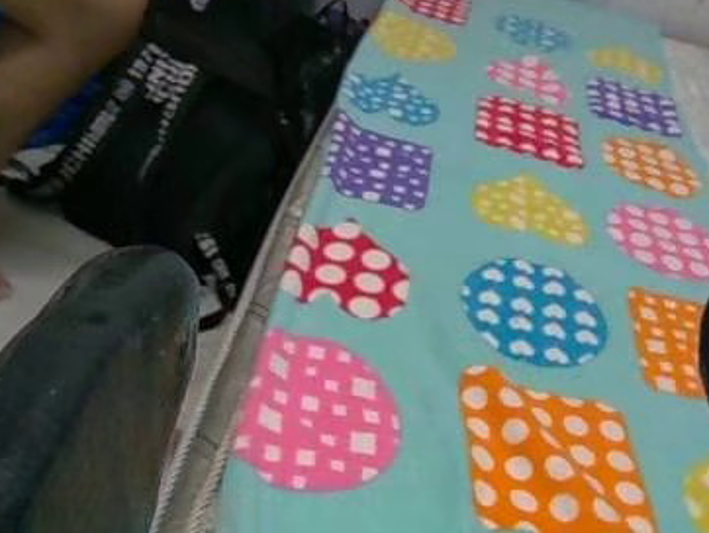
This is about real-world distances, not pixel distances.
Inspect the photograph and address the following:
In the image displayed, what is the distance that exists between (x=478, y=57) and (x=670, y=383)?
578 mm

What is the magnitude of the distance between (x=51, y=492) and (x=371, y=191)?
2.250 feet

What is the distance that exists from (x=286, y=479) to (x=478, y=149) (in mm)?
490

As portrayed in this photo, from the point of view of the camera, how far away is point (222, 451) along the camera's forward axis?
48.0 cm

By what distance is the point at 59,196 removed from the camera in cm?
117.7

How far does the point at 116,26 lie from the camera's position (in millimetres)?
834

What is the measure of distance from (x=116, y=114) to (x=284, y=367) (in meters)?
0.70

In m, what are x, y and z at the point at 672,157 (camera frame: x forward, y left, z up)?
(0.956, -0.394, 0.134)

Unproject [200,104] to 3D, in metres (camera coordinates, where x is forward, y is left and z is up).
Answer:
(1.101, 0.211, 0.223)

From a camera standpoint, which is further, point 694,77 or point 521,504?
point 694,77

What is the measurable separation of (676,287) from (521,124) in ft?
0.96

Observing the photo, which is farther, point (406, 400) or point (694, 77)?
point (694, 77)

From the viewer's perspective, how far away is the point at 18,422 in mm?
64

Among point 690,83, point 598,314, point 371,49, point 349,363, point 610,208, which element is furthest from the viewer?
point 690,83

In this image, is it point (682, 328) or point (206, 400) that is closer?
point (206, 400)

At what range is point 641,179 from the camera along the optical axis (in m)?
0.89

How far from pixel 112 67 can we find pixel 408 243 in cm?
63.0

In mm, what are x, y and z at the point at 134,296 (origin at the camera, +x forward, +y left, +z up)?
(84, 23, -3)

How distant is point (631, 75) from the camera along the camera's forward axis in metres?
1.14

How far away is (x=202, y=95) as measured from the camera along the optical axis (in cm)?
109.9

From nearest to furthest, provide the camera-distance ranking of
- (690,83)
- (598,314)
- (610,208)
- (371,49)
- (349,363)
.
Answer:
(349,363), (598,314), (610,208), (371,49), (690,83)

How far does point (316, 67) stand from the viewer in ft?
3.51

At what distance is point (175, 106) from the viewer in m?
1.10
